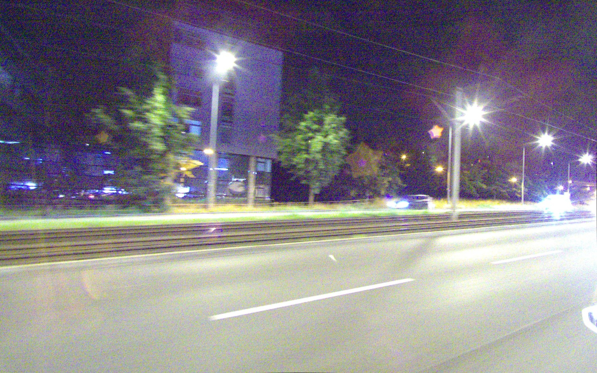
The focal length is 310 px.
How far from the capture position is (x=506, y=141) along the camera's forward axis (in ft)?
216

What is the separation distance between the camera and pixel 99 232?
9367 mm

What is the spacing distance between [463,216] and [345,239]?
12.9 meters

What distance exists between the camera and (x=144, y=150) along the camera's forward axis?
2195cm

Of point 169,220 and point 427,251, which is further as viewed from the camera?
point 169,220

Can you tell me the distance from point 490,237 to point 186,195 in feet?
110

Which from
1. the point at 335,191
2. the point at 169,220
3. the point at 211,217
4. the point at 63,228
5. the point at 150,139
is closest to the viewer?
the point at 63,228

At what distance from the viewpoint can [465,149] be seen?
56.3m

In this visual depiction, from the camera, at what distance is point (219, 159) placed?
4381 cm

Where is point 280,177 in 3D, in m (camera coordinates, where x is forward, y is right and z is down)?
(69.34, -4.50, -2.46)

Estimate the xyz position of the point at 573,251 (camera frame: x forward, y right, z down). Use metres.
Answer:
(7.82, 6.97, 1.55)

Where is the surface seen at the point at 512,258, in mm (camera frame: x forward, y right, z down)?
(6807, 4715, 1495)

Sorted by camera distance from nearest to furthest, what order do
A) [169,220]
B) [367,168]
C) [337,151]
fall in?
1. [169,220]
2. [337,151]
3. [367,168]

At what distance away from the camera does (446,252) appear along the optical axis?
718cm

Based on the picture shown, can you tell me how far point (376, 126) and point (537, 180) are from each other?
2054 inches

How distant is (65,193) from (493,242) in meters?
52.0

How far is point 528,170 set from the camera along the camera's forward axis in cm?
7251

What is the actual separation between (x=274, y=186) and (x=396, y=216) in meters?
51.8

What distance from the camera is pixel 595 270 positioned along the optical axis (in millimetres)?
5955

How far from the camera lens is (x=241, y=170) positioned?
3998cm

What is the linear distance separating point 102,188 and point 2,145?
40.3 ft

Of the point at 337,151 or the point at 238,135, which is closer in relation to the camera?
the point at 337,151

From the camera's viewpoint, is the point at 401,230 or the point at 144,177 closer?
the point at 401,230
